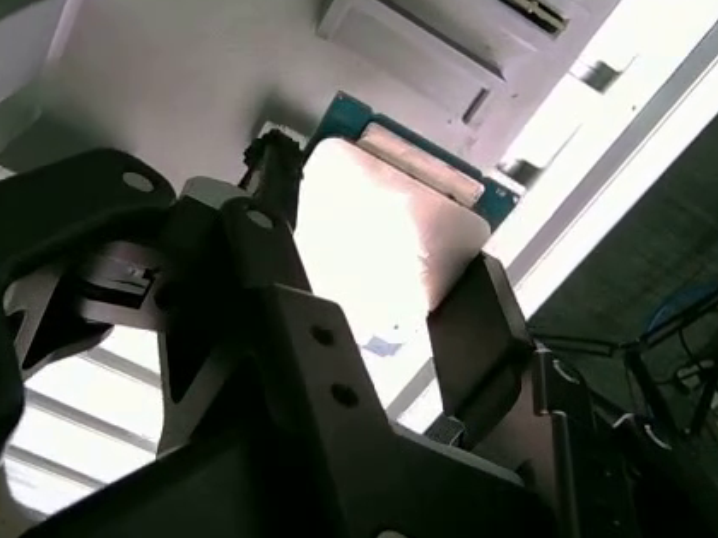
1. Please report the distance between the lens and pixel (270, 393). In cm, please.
8.3 cm
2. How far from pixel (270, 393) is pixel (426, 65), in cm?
14.4 cm
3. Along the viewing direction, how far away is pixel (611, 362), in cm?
127.3 cm
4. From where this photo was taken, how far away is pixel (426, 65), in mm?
202 mm
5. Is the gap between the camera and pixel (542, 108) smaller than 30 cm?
Yes
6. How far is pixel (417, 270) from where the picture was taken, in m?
0.153 m
